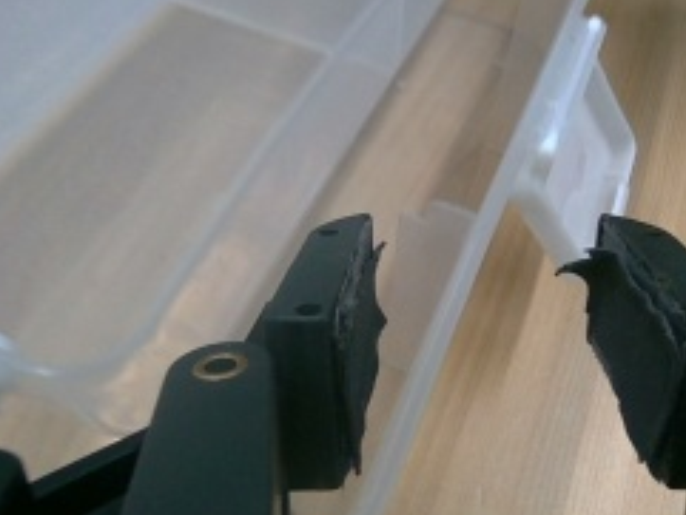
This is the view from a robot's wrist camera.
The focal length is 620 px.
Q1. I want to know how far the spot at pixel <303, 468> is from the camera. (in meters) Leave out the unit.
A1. 0.086

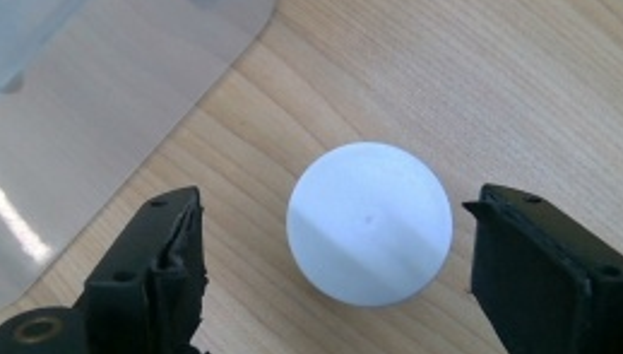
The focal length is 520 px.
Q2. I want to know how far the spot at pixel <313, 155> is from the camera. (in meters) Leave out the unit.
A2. 0.184

